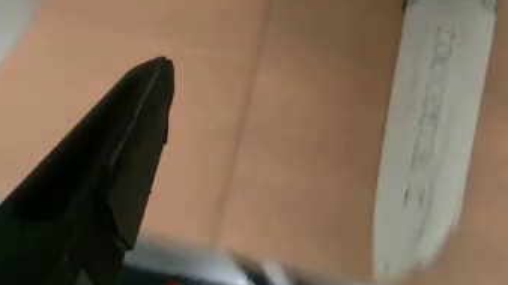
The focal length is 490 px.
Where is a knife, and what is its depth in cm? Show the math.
Position in the image: (445, 102)
Edges: (401, 43), (488, 57)
Size in pixels = √((488 − 401)² + (57 − 43)²) = 88 px
True size ≈ 4.2 cm
Distance = focal length × true size ÷ size in pixels = 490 × 4.2 ÷ 88 = 23.4 cm
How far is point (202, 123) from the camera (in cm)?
24.1
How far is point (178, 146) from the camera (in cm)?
24.0
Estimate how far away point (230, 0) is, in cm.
25.0
